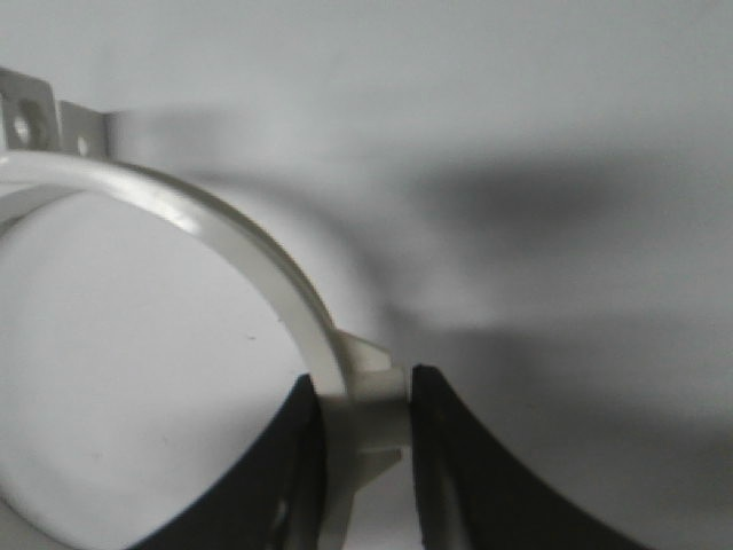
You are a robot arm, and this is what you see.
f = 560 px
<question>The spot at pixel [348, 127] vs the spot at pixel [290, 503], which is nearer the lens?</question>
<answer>the spot at pixel [290, 503]</answer>
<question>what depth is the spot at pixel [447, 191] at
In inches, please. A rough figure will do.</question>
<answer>6 in</answer>
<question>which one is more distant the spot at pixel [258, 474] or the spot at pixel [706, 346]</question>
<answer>the spot at pixel [706, 346]</answer>
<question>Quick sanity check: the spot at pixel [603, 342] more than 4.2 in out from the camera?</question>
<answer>yes</answer>
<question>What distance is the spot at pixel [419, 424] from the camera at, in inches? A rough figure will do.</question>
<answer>4 in</answer>
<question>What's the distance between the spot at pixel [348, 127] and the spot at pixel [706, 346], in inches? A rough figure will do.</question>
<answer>4 in</answer>
